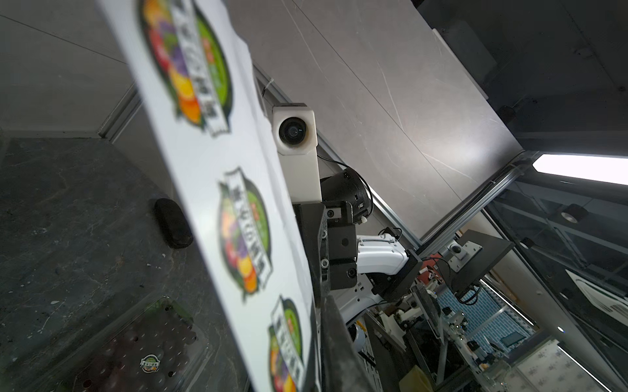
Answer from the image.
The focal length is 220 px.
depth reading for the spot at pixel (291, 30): 68.8cm
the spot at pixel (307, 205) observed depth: 16.9cm
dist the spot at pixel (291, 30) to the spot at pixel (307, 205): 70.6cm
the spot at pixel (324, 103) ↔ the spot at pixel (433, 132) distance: 37.7cm
